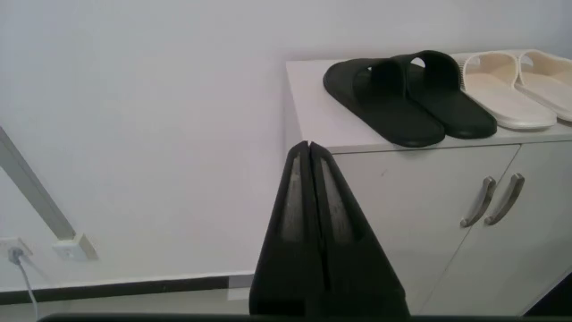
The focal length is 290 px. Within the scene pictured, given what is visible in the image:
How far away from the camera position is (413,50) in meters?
0.519

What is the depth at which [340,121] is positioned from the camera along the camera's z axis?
0.318m

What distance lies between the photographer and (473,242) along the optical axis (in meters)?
0.425

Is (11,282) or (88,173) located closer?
(88,173)

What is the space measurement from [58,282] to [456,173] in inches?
40.25

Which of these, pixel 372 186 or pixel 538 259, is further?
pixel 538 259

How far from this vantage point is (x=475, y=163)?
0.322 metres

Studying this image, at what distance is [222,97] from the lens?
0.532 meters

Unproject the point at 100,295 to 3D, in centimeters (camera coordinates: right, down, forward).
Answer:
(-54.8, 39.0, 85.2)

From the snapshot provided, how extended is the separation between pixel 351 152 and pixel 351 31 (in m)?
0.297

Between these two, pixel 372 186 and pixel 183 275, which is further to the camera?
pixel 183 275

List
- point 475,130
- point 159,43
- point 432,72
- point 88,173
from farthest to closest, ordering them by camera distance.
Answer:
1. point 88,173
2. point 159,43
3. point 432,72
4. point 475,130

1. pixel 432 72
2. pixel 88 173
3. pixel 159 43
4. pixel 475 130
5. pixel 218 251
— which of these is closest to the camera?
pixel 475 130

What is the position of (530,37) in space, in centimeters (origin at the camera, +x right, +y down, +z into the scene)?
(45.6, -23.6, 52.9)

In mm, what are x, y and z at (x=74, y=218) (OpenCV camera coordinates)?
(-492, 127, 671)

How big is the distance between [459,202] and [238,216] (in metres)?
0.496

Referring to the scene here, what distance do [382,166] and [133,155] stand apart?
0.494 meters

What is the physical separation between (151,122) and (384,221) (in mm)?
445

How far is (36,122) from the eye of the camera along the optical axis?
0.524 m

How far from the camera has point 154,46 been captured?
469 mm

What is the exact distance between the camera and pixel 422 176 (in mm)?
324

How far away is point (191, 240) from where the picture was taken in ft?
2.478

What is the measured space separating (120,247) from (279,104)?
568mm
